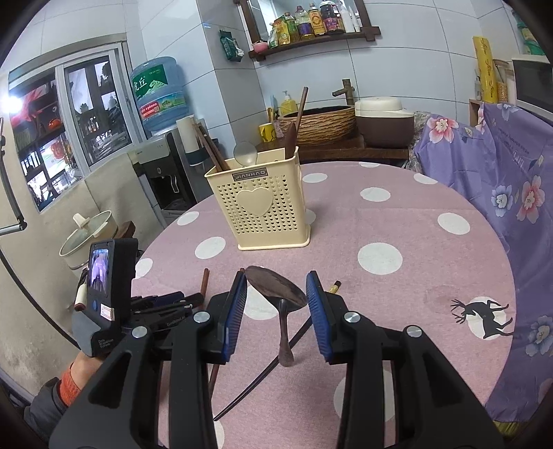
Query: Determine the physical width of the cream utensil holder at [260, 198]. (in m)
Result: Just about 0.136 meters.
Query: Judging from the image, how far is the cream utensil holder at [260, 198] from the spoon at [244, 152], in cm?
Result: That's roughly 7.8 centimeters.
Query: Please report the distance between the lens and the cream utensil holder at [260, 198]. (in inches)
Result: Close to 12.6 inches.
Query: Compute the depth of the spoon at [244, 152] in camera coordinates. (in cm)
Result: 31.6 centimeters or so.
